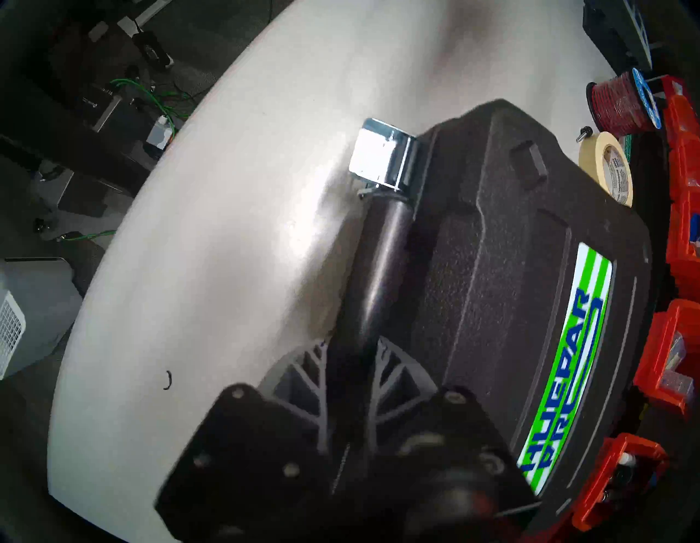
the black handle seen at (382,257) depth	12 centimeters.
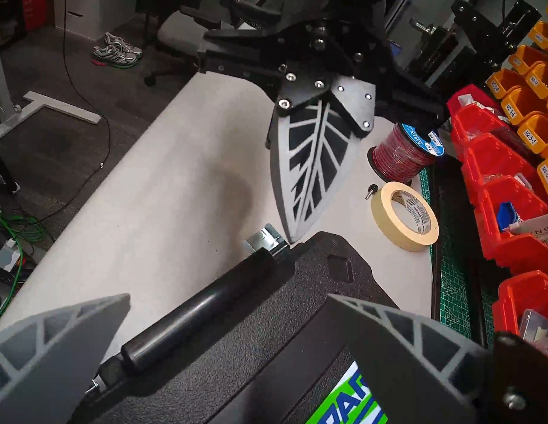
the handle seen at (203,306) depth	17 centimeters.
